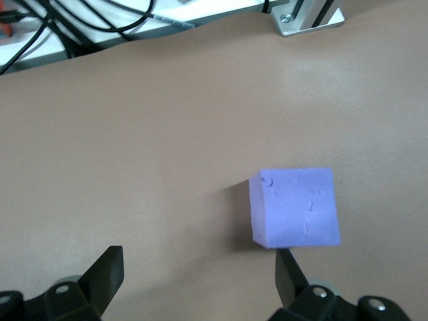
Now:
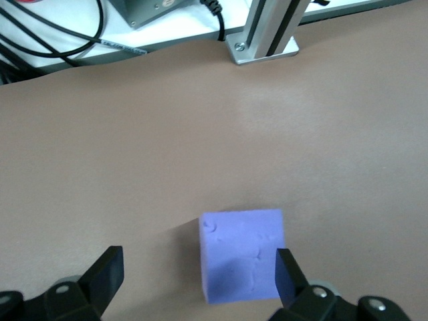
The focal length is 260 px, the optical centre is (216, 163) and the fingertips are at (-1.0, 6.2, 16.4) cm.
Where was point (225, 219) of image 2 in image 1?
[280, 175]
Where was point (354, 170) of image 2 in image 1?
[397, 138]
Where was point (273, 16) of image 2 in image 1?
out of view
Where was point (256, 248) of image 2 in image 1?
[309, 201]
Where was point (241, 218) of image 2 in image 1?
[296, 175]
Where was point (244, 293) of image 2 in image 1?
[298, 240]
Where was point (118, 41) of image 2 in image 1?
[169, 16]
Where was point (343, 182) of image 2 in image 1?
[385, 150]
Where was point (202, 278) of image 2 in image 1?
[253, 230]
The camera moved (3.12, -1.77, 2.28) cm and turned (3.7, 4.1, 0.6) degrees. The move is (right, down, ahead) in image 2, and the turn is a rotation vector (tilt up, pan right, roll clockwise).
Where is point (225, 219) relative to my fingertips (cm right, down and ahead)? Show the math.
Match in image 1: (280, 175)
Lens distortion: small
Without the rotation = (280, 175) rotated by (-3.7, -4.1, -0.6) degrees = (261, 191)
Shift in x = 261 - 225 = 36 px
Pixels from centre = 261 - 216 = 45 px
Depth = (focal length * move right - pixels from centre * move ahead) / shift = (260 * 3.12 - 45 * 2.28) / 36 = (811.2 - 102.6) / 36 = 708.6 / 36 = 19.7 cm
Right of the camera = (x - centre x) * depth / focal length = (225 - 216) * 19.7 / 260 = 0.7 cm
Down from the camera = (y - centre y) * depth / focal length = (219 - 163) * 19.7 / 260 = 4.2 cm
From the fingertips = (right, down, depth) - fingertips = (0.7, 4.2, 19.7) - (-1.0, 6.2, 16.4) = (1.7, -2.0, 3.3) cm
Between the fingers? no
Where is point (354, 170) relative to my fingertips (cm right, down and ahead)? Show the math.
Match in image 1: (397, 138)
Lens distortion: small
Without the rotation = (397, 138) rotated by (-3.7, -4.1, -0.6) degrees = (370, 154)
Shift in x = 370 - 354 = 16 px
Pixels from centre = 370 - 216 = 154 px
Depth = (focal length * move right - pixels from centre * move ahead) / shift = (260 * 3.12 - 154 * 2.28) / 16 = (811.2 - 351.12) / 16 = 460.08 / 16 = 28.8 cm
Right of the camera ≈ 15.5 cm
Down from the camera ≈ 0.8 cm
From the fingertips = (right, down, depth) - fingertips = (15.5, 0.8, 28.8) - (-1.0, 6.2, 16.4) = (16.5, -5.4, 12.4) cm
Between the fingers? no
